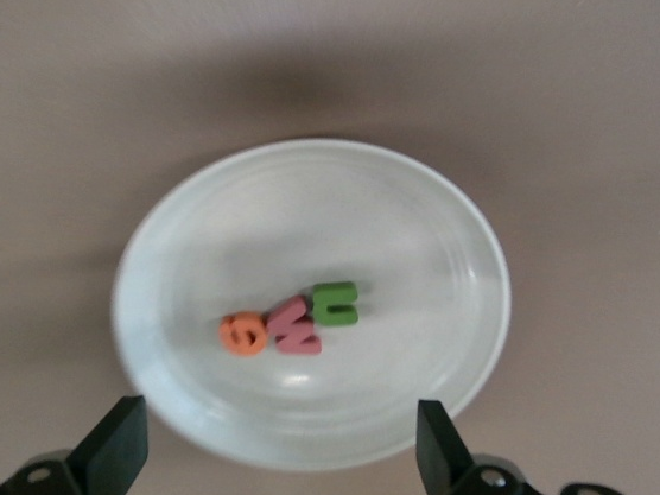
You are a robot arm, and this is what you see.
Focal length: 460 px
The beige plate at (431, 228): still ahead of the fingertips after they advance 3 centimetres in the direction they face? Yes
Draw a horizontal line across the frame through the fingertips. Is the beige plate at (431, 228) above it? Yes
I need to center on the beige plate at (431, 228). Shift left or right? Right
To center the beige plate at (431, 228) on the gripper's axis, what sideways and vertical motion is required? Right: 6.9 centimetres, up: 5.8 centimetres
